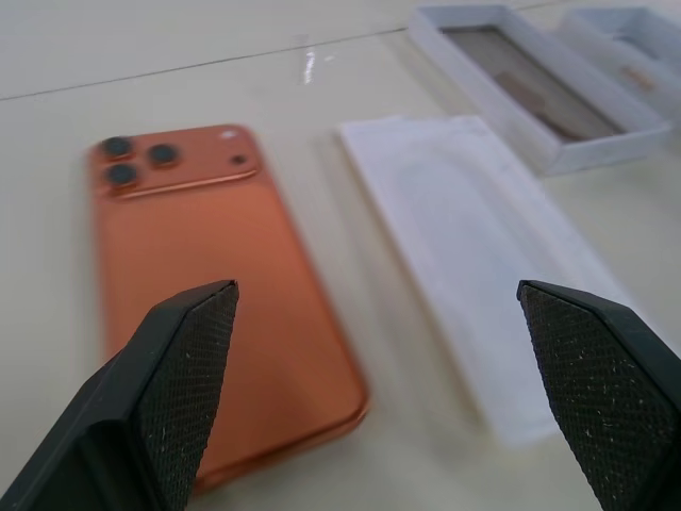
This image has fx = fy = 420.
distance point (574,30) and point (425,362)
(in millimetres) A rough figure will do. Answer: 336
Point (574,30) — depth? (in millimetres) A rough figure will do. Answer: 341
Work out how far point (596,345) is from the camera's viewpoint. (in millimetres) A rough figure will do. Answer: 72
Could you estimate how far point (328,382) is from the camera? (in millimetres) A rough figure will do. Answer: 137
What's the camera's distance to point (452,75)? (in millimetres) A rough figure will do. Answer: 291
